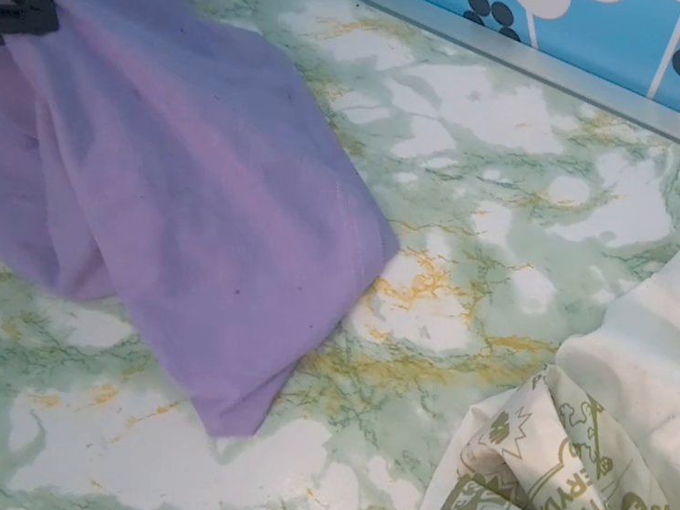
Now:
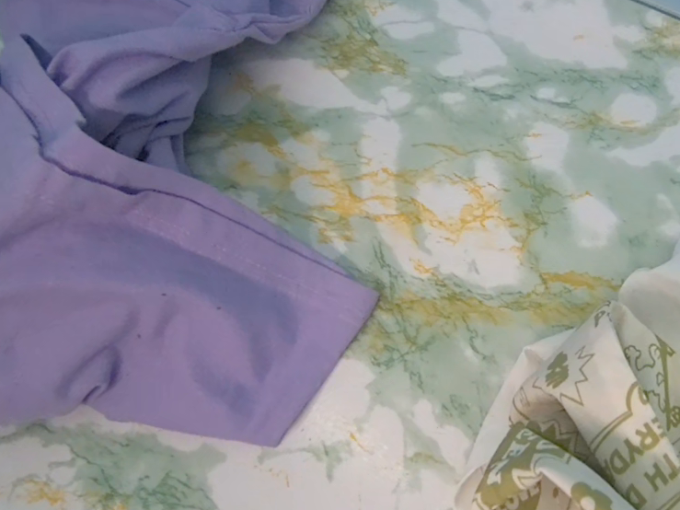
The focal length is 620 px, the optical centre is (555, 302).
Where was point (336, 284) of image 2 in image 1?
[295, 349]
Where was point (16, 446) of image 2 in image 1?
out of view
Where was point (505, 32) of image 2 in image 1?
[454, 119]
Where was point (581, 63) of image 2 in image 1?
[522, 148]
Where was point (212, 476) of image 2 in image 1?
out of view
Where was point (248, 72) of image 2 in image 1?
hidden
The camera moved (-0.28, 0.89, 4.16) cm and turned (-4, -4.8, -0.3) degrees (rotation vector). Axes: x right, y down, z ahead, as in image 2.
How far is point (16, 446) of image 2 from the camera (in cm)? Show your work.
Match in image 1: out of view, so can't triangulate
Depth ≈ 34.4 cm
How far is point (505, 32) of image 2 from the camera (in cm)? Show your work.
Match in image 1: (454, 119)
Lens distortion: small, but non-square pixels can throw off triangulation
Depth ≈ 40.7 cm
